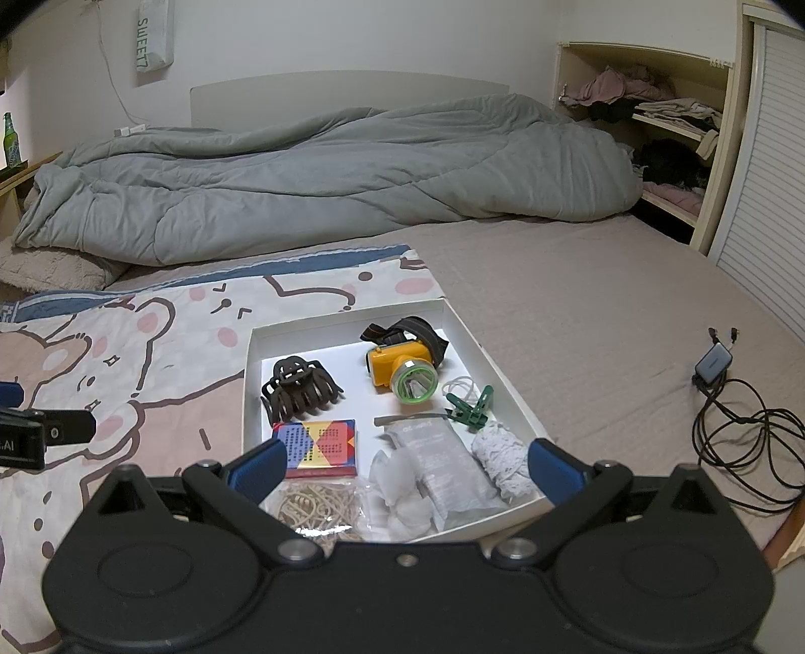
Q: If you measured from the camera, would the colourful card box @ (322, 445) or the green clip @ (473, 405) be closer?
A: the colourful card box
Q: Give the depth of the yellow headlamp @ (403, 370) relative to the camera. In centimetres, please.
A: 37.4 cm
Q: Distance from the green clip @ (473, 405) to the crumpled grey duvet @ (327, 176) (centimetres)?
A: 62.2 cm
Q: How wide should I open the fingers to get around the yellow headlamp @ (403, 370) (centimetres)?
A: 8.9 cm
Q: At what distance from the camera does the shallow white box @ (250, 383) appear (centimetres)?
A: 39.6 cm
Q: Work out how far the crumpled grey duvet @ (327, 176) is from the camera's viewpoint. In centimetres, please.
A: 76.4 cm
